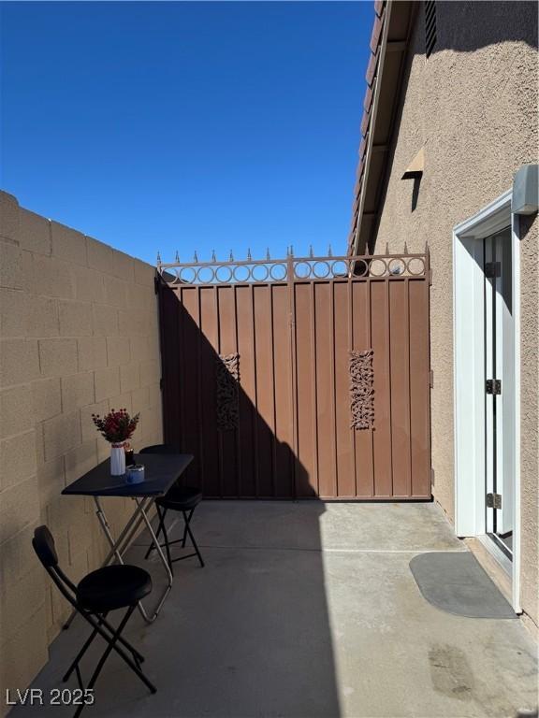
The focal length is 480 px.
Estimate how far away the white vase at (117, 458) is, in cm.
297.1
